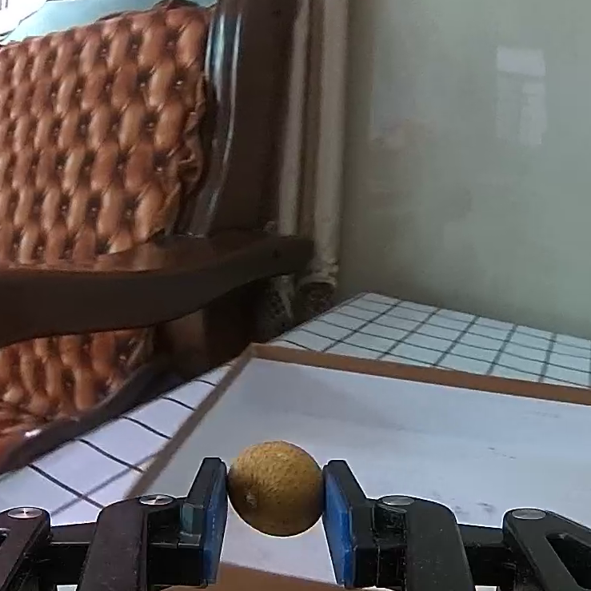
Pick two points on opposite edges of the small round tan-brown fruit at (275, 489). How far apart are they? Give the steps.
Actual size ≈ 2.3 cm
Endpoints: (275, 441), (275, 537)
Size in the image = 537 - 441 = 96 px
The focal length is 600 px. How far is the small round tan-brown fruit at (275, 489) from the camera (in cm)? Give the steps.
Depth = focal length · actual size / size in the image = 600 · 2.3 / 96 = 14.4 cm
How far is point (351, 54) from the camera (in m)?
0.713
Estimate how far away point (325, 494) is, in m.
0.129
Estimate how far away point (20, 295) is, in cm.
35.3
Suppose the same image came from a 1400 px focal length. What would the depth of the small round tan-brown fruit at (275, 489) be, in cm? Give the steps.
Depth = focal length · actual size / size in the image = 1400 · 2.3 / 96 = 33.5 cm
